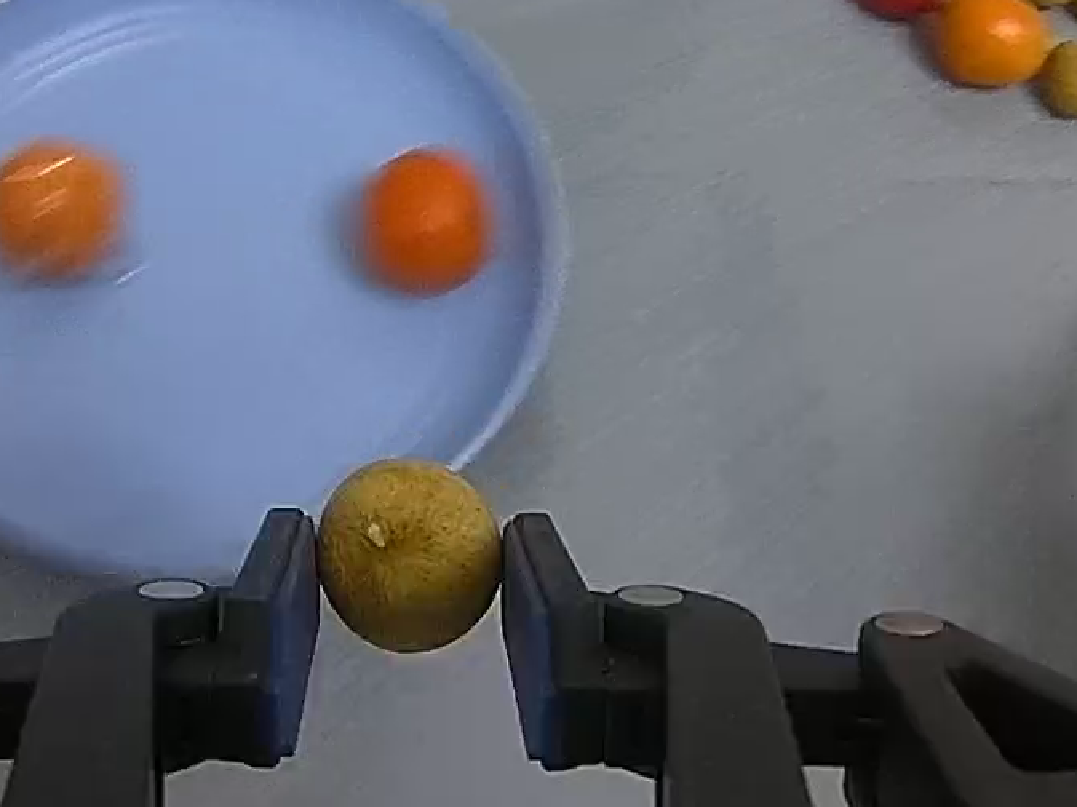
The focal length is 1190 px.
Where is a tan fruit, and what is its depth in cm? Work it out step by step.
Position in the image: (409, 555)
Edge pixels: (410, 459), (410, 654)
Span in the image = 654 - 459 = 195 px
True span ≈ 2.3 cm
Distance = focal length · true span / span in the image = 1190 · 2.3 / 195 = 14.0 cm
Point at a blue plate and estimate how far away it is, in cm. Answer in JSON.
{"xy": [194, 494], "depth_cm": 29.4}
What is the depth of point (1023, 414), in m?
0.322
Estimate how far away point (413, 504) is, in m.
0.134
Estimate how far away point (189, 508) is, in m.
0.292
